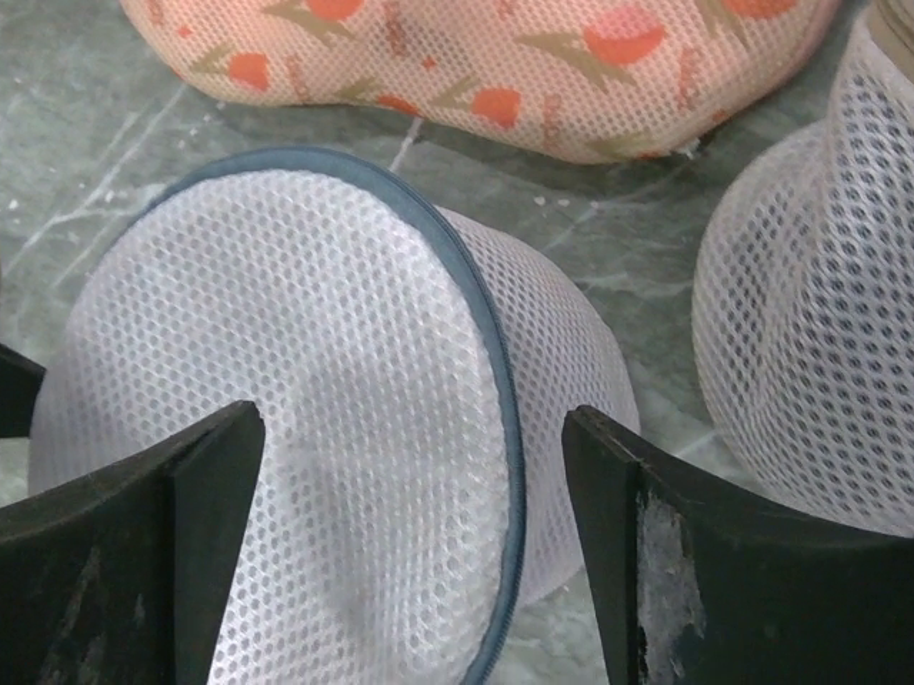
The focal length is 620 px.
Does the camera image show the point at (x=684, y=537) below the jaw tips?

yes

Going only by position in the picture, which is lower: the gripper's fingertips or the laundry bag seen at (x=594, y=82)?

the gripper's fingertips

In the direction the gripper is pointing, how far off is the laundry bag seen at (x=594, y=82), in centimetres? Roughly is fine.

15

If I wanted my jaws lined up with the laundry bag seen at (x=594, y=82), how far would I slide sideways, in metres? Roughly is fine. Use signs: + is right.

0.07

